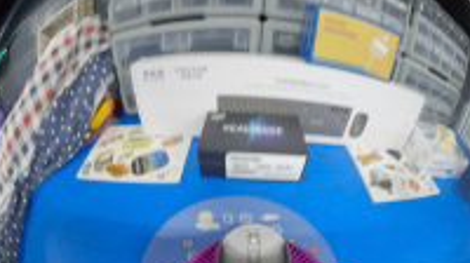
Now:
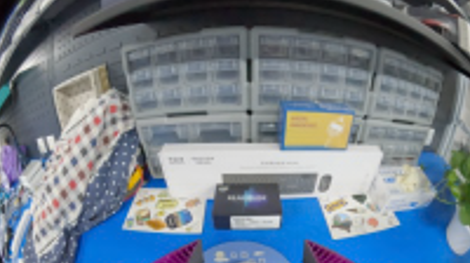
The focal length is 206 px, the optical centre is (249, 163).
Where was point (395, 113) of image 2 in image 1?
[432, 61]
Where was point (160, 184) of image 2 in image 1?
[134, 120]
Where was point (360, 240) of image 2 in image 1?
[403, 206]
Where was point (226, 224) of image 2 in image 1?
[220, 167]
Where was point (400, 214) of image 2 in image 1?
[438, 181]
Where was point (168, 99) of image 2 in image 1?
[155, 2]
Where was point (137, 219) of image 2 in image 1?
[96, 164]
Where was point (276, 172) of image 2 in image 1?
[296, 98]
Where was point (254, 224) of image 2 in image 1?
[263, 170]
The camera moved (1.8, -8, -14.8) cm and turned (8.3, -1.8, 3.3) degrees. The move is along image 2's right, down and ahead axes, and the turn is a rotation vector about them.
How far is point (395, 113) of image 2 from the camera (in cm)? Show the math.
In image 1: (432, 61)
Lens distortion: too large to triangulate
Estimated depth: about 42.9 cm
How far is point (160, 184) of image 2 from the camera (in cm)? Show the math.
In image 1: (134, 120)
Lens distortion: too large to triangulate
Estimated depth: about 54.6 cm
